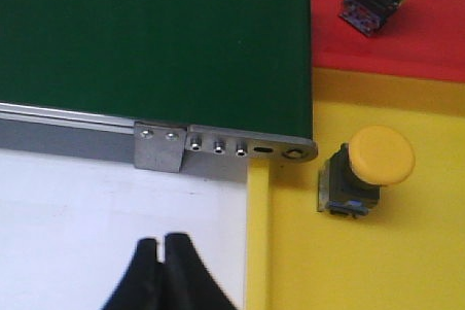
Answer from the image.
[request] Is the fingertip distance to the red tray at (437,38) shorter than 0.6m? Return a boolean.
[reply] true
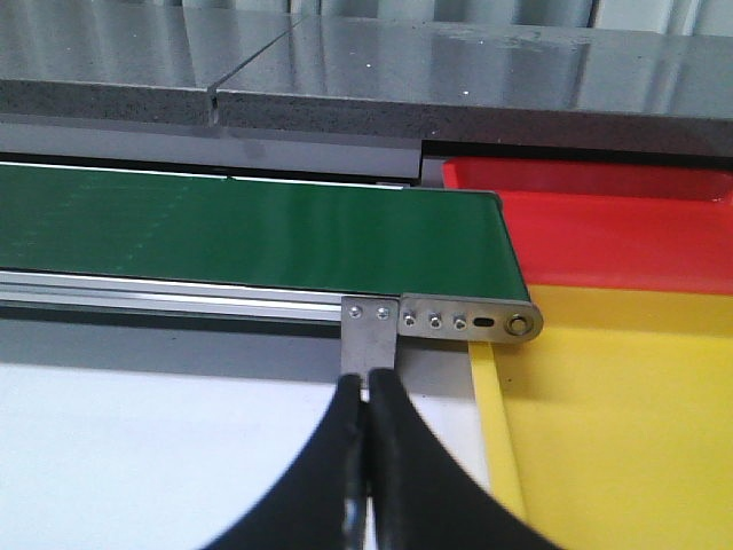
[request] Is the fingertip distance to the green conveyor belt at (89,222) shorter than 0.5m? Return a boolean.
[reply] true
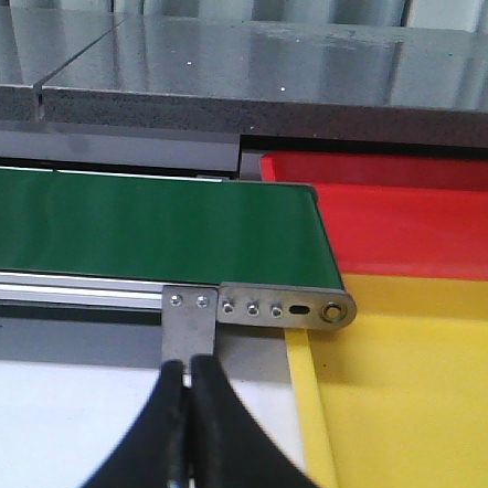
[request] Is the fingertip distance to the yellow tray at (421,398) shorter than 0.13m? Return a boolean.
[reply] false
